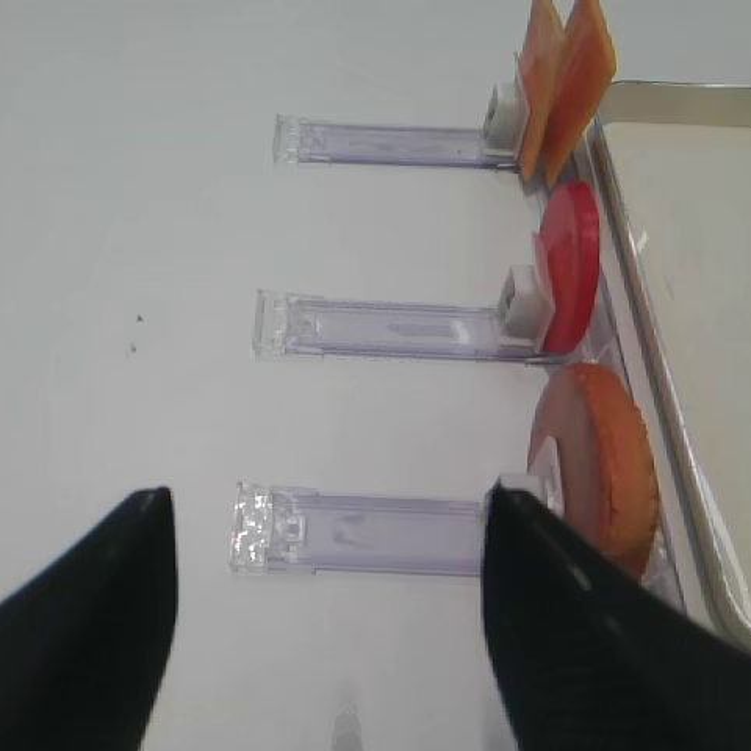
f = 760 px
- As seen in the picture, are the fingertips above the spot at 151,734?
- Yes
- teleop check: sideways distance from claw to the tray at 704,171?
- Right: 23.9 centimetres
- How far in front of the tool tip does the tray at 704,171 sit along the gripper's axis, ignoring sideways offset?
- Approximately 38.1 centimetres
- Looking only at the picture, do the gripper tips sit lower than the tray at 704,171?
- Yes
